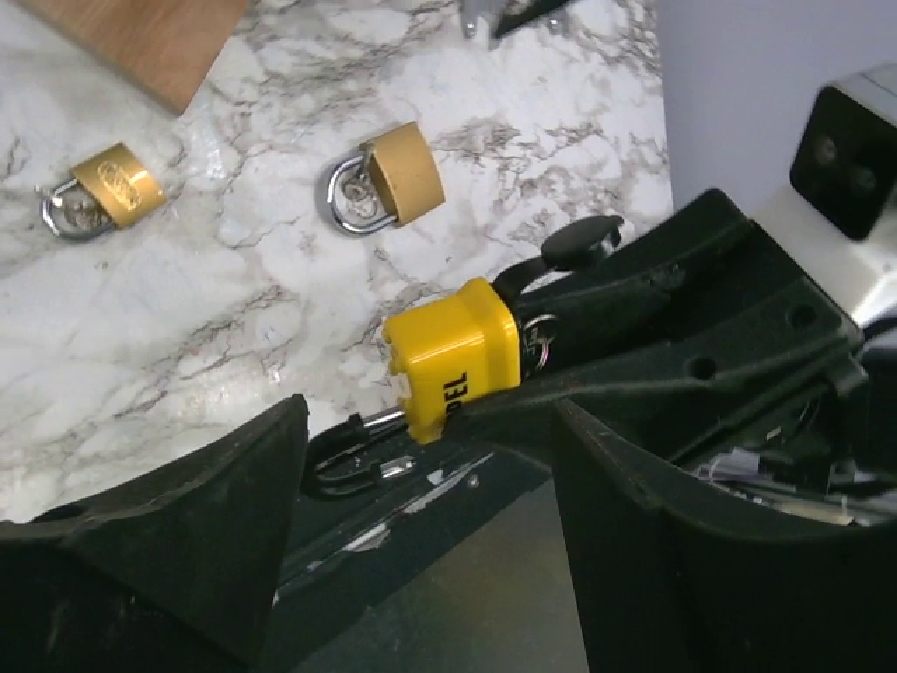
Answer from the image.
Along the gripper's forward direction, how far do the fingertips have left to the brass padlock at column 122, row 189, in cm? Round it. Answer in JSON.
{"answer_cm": 17}
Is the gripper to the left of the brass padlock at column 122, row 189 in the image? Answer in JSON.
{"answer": false}
